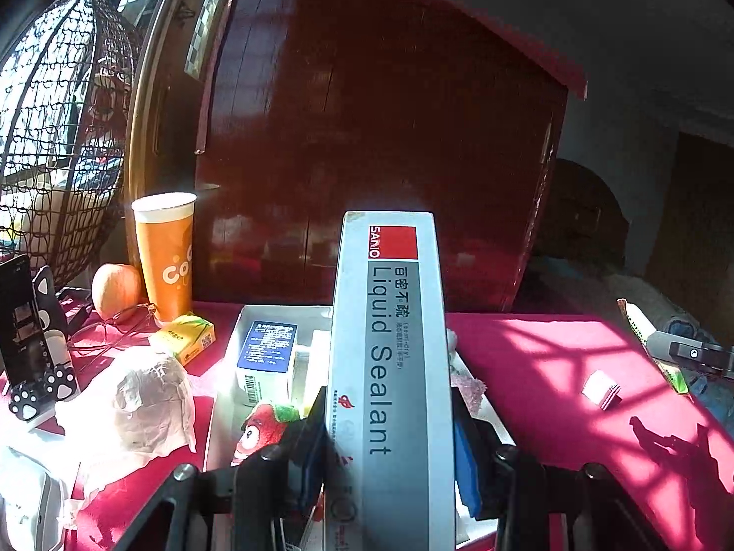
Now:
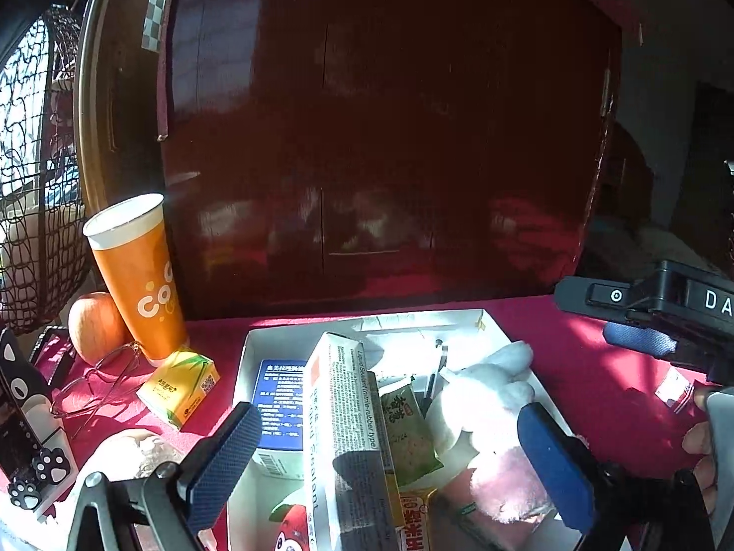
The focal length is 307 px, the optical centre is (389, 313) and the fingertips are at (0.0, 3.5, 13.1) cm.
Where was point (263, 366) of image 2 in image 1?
[254, 324]
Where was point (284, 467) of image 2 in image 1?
[261, 392]
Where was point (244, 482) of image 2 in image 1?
[228, 399]
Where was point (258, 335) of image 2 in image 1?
[252, 308]
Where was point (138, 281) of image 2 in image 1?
[168, 253]
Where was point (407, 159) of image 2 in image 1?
[378, 194]
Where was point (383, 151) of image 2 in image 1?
[360, 186]
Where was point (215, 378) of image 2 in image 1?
[212, 338]
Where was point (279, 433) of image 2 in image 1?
[262, 361]
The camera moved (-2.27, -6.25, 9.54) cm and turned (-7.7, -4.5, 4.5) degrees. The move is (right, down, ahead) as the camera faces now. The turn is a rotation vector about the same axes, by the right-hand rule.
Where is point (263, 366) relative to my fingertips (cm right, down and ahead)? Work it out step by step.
Same point in image 1: (254, 324)
Lens distortion: small
With the camera's turn undone = (254, 324) rotated by (7.7, 4.5, -4.5) degrees = (281, 292)
Disparity in y = 292 - 366 = -74 px
Pixels from centre = 292 - 313 = -21 px
Depth = (focal length × move down - pixels from centre × move ahead) / disparity = (307 × (-6.25) - (-21) × 9.54) / (-74) = (-1918.75 - (-200.34)) / (-74) = -1718.41 / (-74) = 23.2 cm
Right of the camera ≈ -10.2 cm
Down from the camera ≈ 4.3 cm
Offset = (right, down, depth) - fingertips = (-10.2, 4.3, 23.2) - (0.0, 3.5, 13.1) = (-10.2, 0.8, 10.1) cm
Between the fingers? no
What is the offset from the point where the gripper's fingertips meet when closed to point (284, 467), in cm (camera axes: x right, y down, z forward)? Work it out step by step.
Same point in image 1: (261, 392)
Lens distortion: too large to triangulate
Estimated depth ≈ 18.9 cm
Right of the camera ≈ -7.5 cm
Down from the camera ≈ 10.9 cm
Offset = (right, down, depth) - fingertips = (-7.5, 10.9, 18.9) - (0.0, 3.5, 13.1) = (-7.5, 7.4, 5.8) cm
Between the fingers? no
